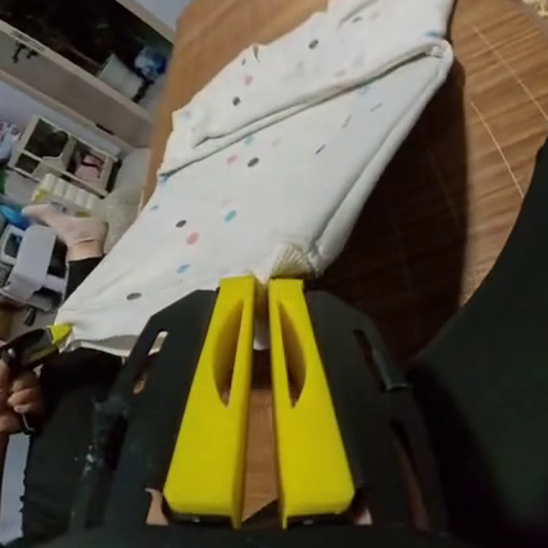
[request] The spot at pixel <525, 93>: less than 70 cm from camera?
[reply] Yes.
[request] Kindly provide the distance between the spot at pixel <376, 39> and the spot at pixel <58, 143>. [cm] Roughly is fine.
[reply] Roughly 330 cm.
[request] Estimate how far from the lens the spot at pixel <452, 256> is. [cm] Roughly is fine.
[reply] Roughly 40 cm.
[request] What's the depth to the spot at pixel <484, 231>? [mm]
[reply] Roughly 386 mm.
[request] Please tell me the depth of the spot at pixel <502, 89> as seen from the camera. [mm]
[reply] Roughly 415 mm.
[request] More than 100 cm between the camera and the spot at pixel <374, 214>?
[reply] No.
